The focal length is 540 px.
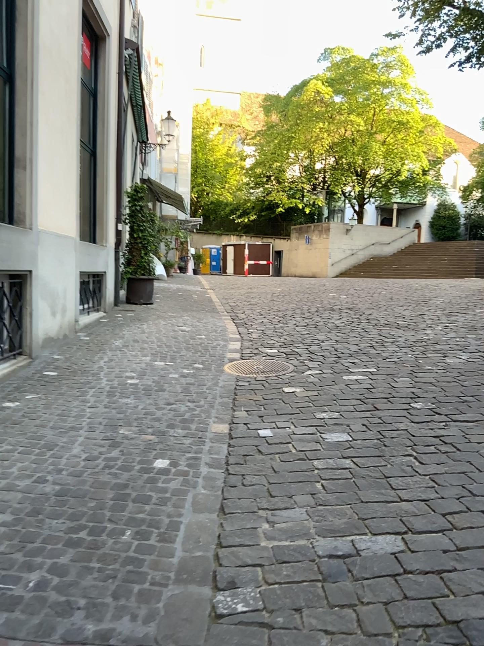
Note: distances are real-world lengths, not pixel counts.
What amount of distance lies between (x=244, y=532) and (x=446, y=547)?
0.87 metres

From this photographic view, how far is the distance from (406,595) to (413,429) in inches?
71.9

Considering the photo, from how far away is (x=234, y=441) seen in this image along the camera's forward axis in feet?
11.2

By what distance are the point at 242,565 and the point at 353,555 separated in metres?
0.47

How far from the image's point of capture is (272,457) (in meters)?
3.21

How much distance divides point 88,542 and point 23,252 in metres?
3.04

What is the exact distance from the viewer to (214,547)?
7.43 ft

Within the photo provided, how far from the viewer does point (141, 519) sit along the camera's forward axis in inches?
96.3

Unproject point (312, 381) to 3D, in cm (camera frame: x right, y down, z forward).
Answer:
(64, 59, 484)

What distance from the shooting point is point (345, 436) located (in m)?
3.57

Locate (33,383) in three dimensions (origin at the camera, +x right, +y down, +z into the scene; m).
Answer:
(-1.74, 0.56, 4.48)

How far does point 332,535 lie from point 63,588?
113 cm

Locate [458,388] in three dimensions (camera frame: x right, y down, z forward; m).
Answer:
(1.87, 0.62, 4.61)

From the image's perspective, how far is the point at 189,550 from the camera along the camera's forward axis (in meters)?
2.24

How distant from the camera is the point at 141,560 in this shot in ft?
7.07

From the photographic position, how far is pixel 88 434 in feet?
11.4

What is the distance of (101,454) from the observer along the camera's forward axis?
3.15 meters
